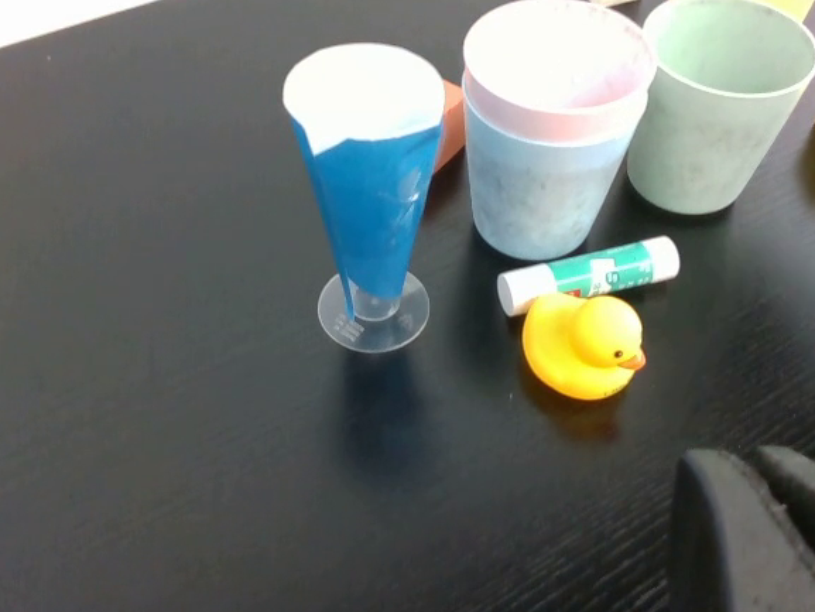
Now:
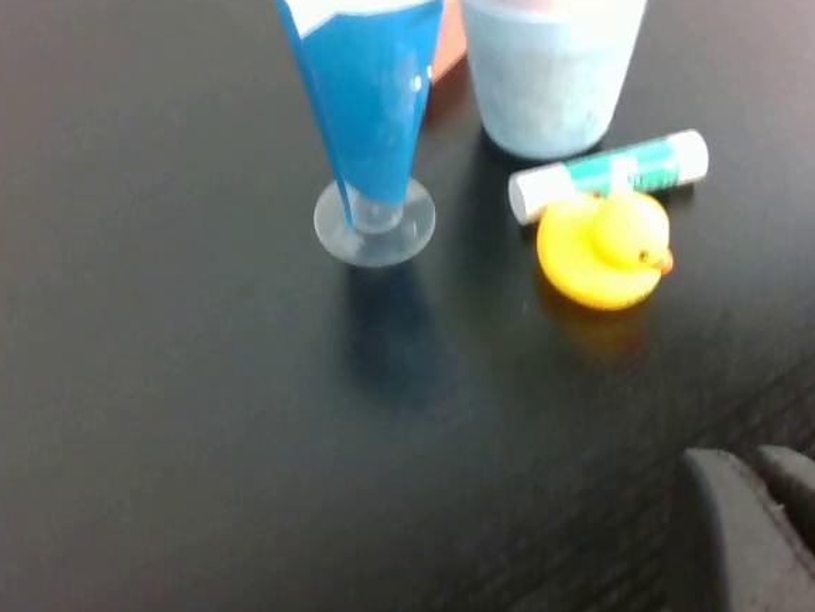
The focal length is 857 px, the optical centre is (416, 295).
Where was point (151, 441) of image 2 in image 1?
[160, 518]
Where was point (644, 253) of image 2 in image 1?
[619, 352]
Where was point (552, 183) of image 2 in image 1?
[538, 281]
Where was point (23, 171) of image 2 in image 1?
[45, 255]
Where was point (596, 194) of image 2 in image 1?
[577, 293]
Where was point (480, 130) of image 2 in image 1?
[472, 226]
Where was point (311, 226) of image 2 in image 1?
[314, 315]
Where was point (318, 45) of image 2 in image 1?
[329, 163]
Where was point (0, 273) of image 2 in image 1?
[21, 352]
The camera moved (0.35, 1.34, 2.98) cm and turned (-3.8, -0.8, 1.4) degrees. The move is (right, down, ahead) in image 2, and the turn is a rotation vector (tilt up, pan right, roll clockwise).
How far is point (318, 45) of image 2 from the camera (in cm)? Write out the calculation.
Same point in image 1: (329, 163)
Lens distortion: small
Without the rotation = (329, 163) rotated by (3.8, 0.8, -1.4) degrees = (336, 106)
Parallax in y = 106 - 45 = 61 px
Pixels from centre = 106 - 295 = -189 px
Depth = (focal length * move down - pixels from centre * move ahead) / parallax = (857 * 1.34 - (-189) * 2.98) / 61 = (1148.38 - (-563.22)) / 61 = 1711.6 / 61 = 28.1 cm
